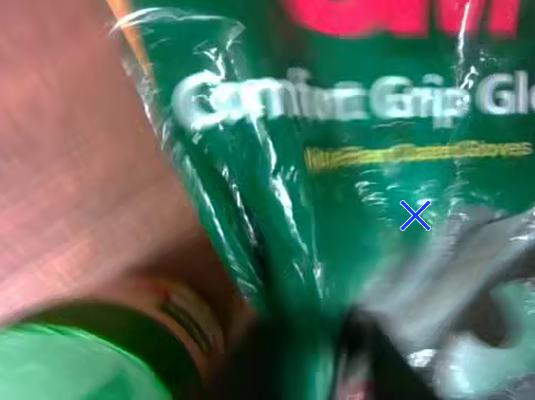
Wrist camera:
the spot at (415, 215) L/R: Right
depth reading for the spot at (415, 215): 0.178 m
